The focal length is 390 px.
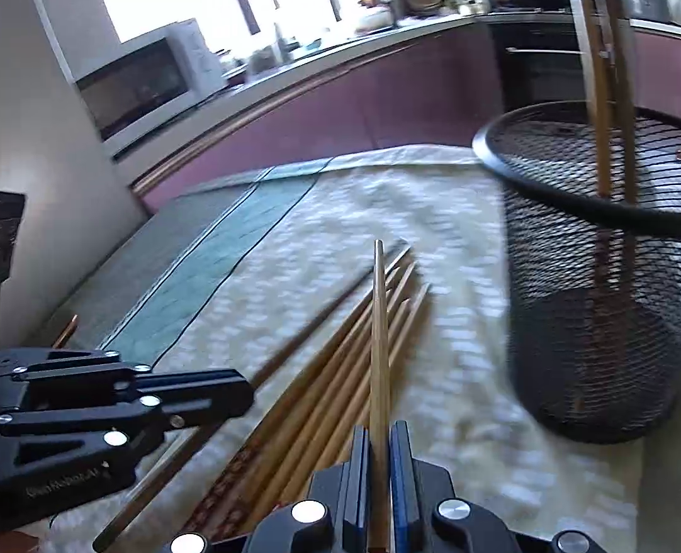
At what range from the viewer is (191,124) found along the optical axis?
2.172 feet

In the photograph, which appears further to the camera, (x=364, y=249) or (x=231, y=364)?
(x=364, y=249)

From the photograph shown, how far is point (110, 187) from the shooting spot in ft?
1.548

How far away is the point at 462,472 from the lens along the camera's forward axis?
4.72 inches

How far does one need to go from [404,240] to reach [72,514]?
0.891ft

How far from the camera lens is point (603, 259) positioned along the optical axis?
7.1cm

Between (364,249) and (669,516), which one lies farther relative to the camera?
(364,249)

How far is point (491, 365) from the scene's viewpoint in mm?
150

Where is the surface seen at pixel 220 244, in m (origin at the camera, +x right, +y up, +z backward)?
(-0.107, 0.031, -0.334)

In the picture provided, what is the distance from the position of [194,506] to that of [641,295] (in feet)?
0.606

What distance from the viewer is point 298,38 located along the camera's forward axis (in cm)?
145.8

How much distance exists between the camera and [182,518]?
0.456 ft

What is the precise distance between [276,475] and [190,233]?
308 mm

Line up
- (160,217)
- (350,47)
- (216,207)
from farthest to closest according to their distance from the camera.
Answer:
(350,47) > (160,217) > (216,207)

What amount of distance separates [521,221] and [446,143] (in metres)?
1.737

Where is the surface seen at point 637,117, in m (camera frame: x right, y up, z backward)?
(0.101, 0.062, -0.099)

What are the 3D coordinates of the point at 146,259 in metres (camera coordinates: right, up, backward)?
(-0.209, 0.025, -0.382)

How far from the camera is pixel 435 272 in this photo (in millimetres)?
210

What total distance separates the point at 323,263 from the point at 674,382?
208 millimetres

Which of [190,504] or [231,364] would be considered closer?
[190,504]

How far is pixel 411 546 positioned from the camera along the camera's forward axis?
0.064 meters

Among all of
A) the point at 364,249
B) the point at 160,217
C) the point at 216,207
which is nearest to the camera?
the point at 364,249

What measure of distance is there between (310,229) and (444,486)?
0.235 m
